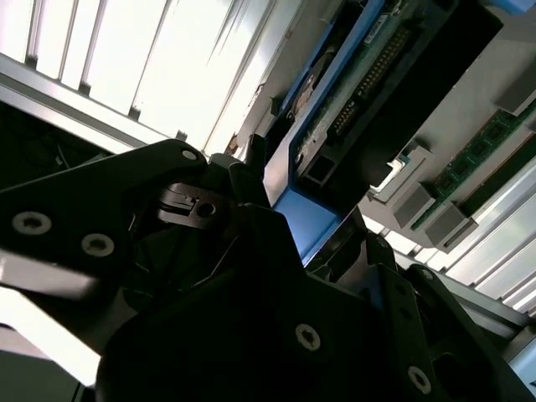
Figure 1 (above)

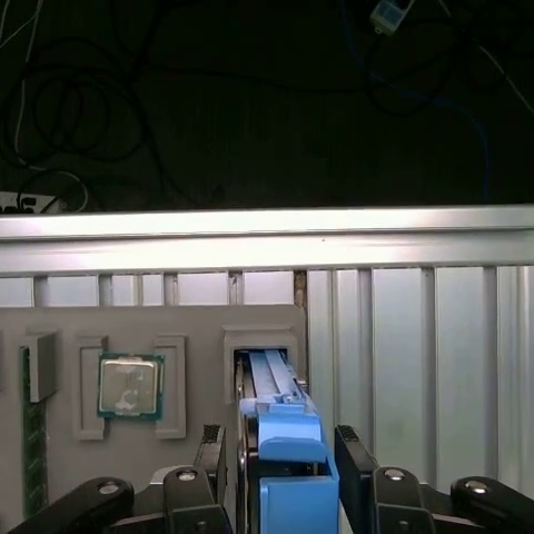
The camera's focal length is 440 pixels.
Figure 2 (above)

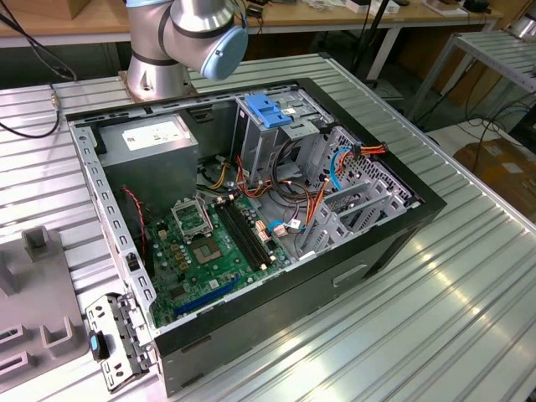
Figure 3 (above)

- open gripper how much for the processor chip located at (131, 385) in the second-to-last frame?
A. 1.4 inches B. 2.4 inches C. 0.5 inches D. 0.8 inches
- A
